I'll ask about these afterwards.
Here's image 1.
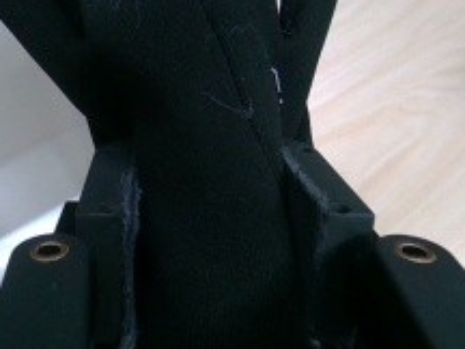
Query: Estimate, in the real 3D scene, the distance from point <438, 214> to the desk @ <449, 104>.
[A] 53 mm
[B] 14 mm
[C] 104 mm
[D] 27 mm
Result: C
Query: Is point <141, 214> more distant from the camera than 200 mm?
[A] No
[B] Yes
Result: A
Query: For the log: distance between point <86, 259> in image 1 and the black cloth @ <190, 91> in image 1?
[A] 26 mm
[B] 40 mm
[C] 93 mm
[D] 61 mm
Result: B
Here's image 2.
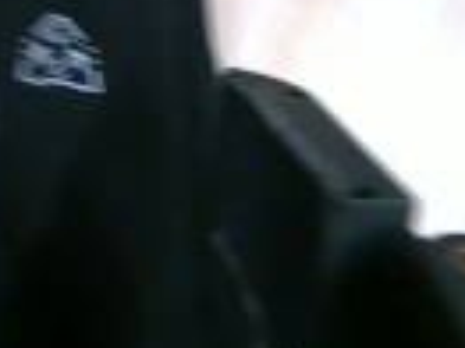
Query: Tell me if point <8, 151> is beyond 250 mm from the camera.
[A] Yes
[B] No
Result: B
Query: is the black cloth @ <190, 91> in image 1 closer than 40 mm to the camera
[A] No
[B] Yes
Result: A
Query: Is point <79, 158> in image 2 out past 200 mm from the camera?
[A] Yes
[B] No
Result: B
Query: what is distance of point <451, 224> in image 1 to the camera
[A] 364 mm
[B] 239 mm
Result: A
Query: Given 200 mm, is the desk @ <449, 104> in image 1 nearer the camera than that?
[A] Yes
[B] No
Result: B
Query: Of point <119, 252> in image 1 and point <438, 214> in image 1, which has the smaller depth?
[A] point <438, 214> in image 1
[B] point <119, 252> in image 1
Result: B
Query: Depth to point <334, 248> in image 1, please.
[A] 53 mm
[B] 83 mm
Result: B
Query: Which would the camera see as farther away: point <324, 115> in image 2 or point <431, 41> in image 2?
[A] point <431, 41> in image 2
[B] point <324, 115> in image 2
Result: A
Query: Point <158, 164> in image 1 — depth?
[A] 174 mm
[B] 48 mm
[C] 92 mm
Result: C
